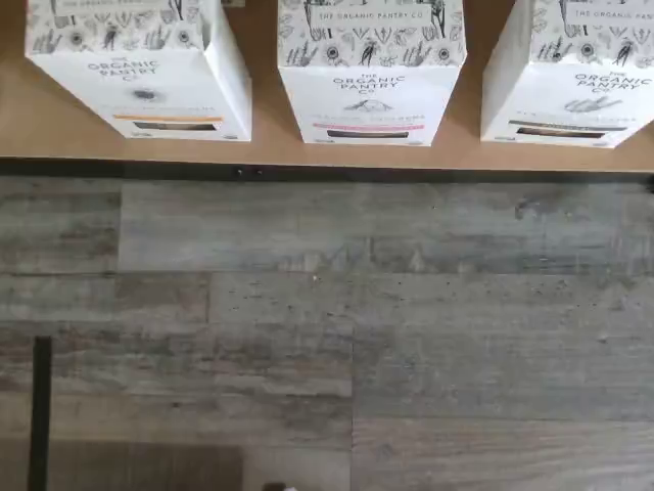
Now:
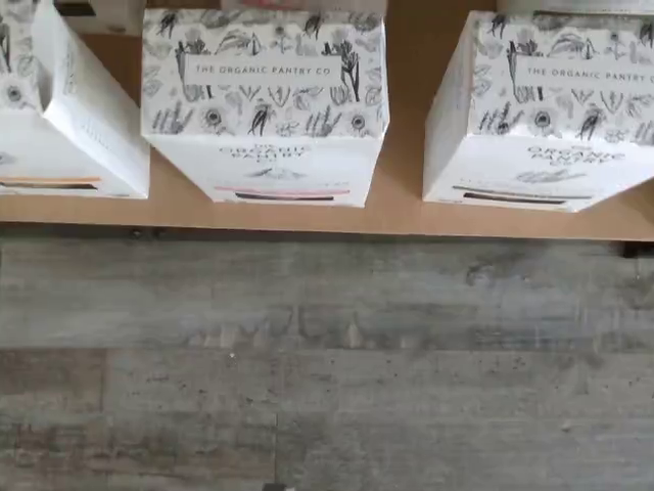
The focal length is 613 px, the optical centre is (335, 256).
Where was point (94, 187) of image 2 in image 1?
[214, 128]
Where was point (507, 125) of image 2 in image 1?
[559, 54]
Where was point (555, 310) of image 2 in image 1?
[593, 239]
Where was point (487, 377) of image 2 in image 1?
[534, 297]
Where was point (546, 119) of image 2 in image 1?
[590, 49]
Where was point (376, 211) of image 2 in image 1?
[441, 150]
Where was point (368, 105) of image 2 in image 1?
[452, 40]
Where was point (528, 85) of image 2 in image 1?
[576, 24]
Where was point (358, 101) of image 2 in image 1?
[444, 38]
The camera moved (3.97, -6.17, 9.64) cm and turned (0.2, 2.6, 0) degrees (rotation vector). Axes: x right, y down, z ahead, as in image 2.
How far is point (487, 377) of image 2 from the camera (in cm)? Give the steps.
Match in image 1: (534, 297)
Lens distortion: small
Without the rotation = (534, 297) rotated by (-0.2, -2.6, 0) degrees = (504, 299)
Parallax in y = 299 - 377 = -78 px
Pixels from centre = 299 - 256 = 43 px
Depth = (focal length * move down - pixels from centre * move ahead) / parallax = (613 * (-6.17) - 43 * 9.64) / (-78) = (-3782.21 - 414.52) / (-78) = -4196.73 / (-78) = 53.8 cm
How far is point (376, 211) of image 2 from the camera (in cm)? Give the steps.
Match in image 1: (441, 150)
Lens distortion: small
Without the rotation = (441, 150) rotated by (-0.2, -2.6, 0) degrees = (413, 153)
Parallax in y = 153 - 211 = -58 px
Pixels from centre = 153 - 256 = -103 px
Depth = (focal length * move down - pixels from centre * move ahead) / parallax = (613 * (-6.17) - (-103) * 9.64) / (-58) = (-3782.21 - (-992.92)) / (-58) = -2789.29 / (-58) = 48.1 cm
